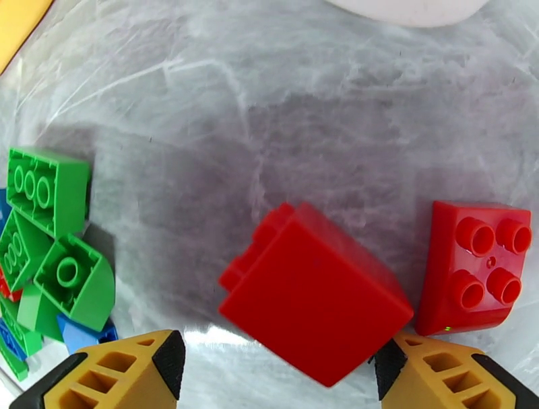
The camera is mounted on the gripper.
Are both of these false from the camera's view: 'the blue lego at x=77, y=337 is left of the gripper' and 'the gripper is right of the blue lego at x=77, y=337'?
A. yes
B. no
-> B. no
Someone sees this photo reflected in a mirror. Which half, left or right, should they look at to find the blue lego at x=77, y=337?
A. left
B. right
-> B. right
